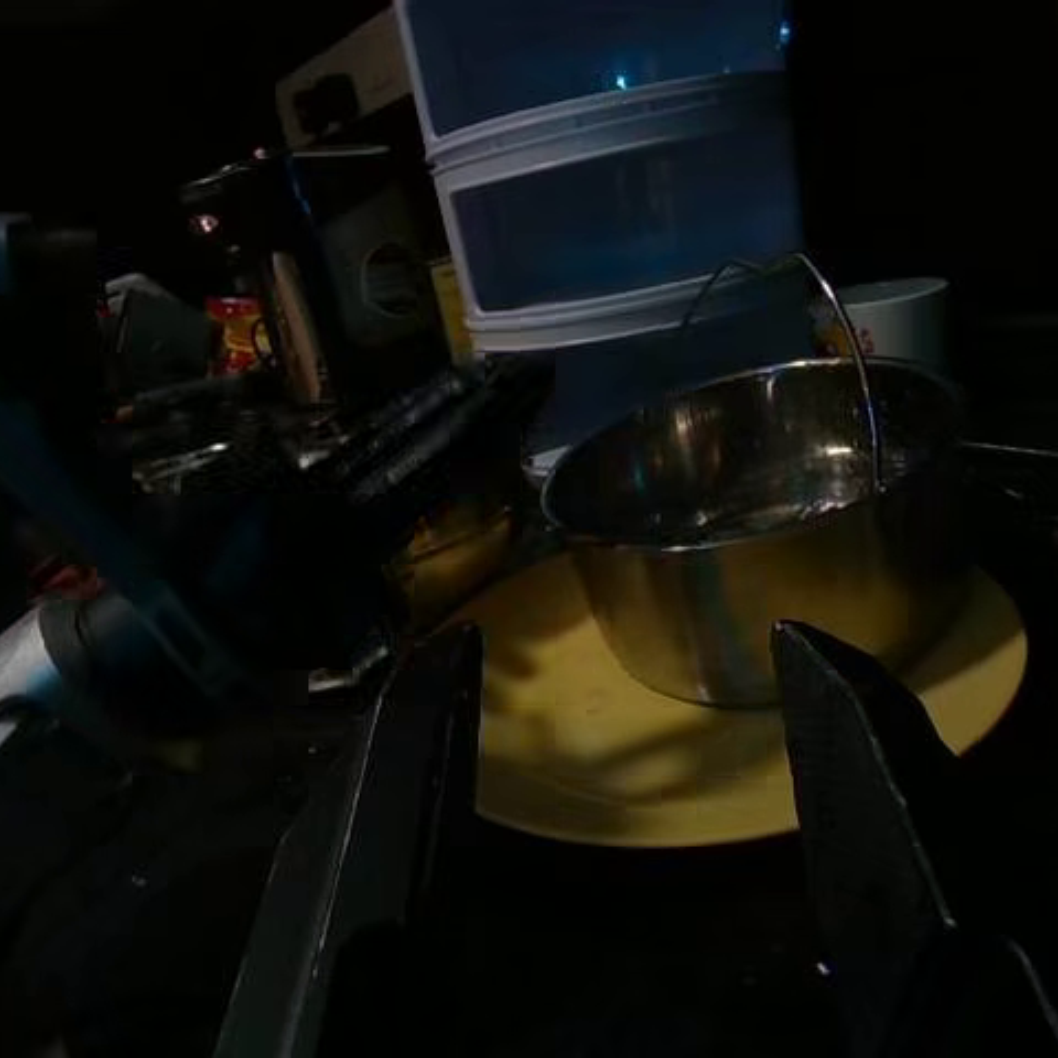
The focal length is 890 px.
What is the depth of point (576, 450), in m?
0.365
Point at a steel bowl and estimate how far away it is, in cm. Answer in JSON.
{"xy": [724, 512], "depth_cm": 38.5}
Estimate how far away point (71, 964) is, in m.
0.264
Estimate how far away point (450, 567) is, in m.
0.378
